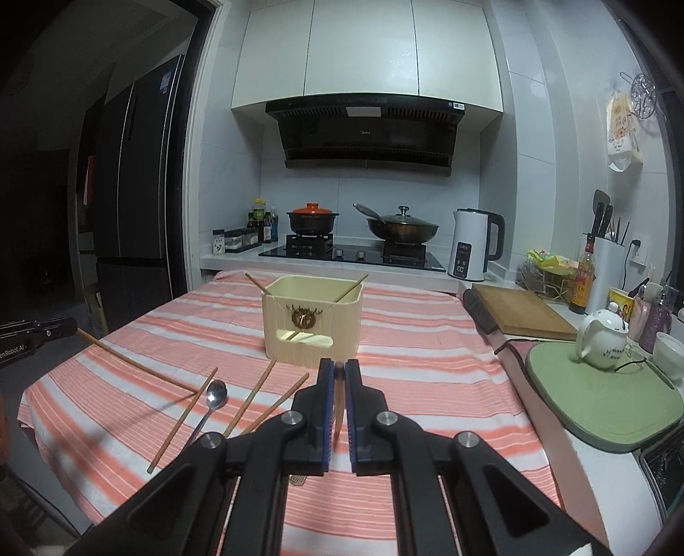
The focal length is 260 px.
What is the distance between the camera and point (x=213, y=174)? -> 100.3 centimeters
Depth ordering question: point (x=140, y=396) in front of point (x=440, y=111) relative to the camera? -> yes
In terms of distance from the camera, does point (x=204, y=162) exceed point (x=237, y=204)? -> no
Camera distance of point (x=223, y=426)? -> 29.1 centimeters
Depth of point (x=131, y=189) from the viewer? -> 94.2 centimeters
